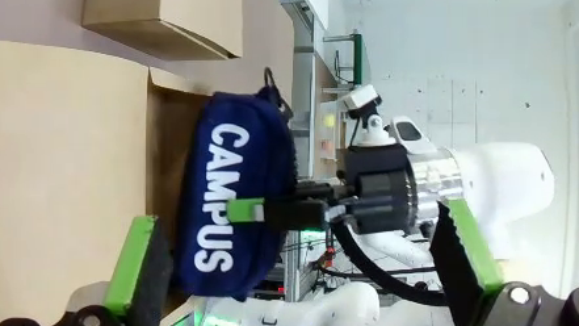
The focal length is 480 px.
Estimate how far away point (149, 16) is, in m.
0.399
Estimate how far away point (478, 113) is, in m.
3.359
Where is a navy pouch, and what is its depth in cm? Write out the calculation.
Pixel: (242, 157)
Edges: (185, 174), (292, 192)
Size in the image = sqrt((292 - 185)**2 + (192 - 174)**2) = 109 px
Actual size ~ 10.8 cm
Depth = focal length * actual size / size in the image = 480 * 10.8 / 109 = 47.6 cm
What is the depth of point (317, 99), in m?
2.199
